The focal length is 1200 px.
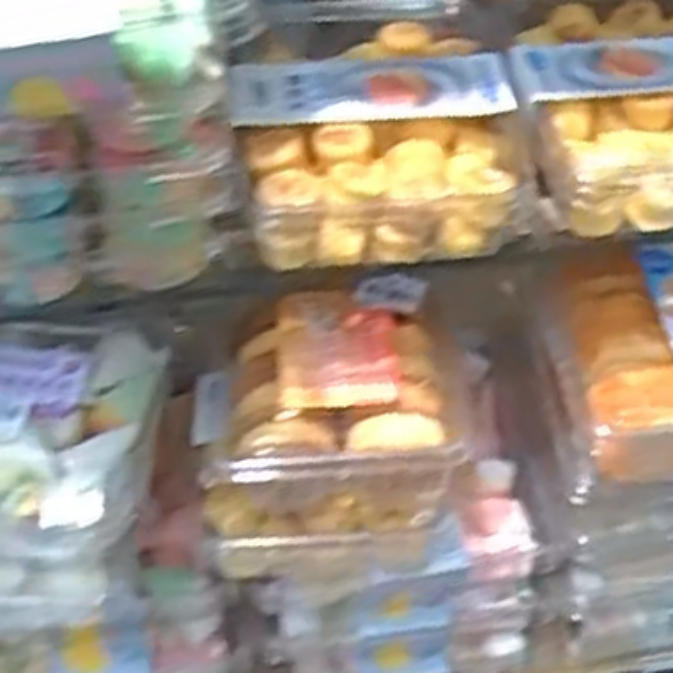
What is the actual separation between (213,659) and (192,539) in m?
0.08

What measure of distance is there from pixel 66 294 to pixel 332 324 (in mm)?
165

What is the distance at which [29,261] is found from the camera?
637 mm

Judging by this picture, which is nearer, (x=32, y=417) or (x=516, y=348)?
(x=32, y=417)

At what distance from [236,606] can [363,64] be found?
348mm

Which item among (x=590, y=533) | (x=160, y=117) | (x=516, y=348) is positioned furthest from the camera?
(x=516, y=348)

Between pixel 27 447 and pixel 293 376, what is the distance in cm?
15.3

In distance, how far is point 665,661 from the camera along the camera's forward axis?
859mm

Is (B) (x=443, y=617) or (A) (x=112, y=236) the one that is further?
(B) (x=443, y=617)

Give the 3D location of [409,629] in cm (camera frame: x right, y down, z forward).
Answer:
(4.9, 19.2, 79.5)

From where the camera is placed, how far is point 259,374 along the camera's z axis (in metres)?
0.73

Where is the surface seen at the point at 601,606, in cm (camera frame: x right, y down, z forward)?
(18.2, 18.6, 82.2)

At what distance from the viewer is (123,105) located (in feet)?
1.87

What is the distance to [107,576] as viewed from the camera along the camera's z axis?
70.3cm

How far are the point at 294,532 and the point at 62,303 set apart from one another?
0.632 ft

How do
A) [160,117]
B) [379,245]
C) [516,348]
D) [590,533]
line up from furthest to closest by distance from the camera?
[516,348]
[590,533]
[379,245]
[160,117]

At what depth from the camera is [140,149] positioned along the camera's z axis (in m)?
0.60

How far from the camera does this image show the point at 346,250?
0.67 meters

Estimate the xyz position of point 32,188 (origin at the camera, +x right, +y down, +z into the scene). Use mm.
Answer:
(-149, -73, 601)

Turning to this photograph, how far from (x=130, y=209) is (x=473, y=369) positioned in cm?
35.0

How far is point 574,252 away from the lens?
2.650 feet

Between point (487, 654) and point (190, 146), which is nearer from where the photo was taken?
point (190, 146)

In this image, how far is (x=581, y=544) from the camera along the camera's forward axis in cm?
78.1
